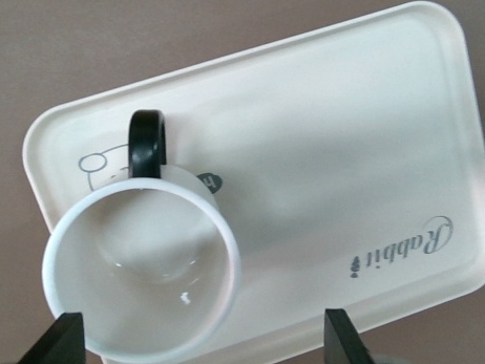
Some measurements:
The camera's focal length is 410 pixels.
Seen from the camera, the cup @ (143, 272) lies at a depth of 287 millimeters.
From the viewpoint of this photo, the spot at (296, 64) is 277 millimeters away.
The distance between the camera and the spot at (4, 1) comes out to 245 millimeters.
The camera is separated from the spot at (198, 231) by 288 millimeters.
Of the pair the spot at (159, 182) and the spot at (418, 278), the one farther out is the spot at (418, 278).
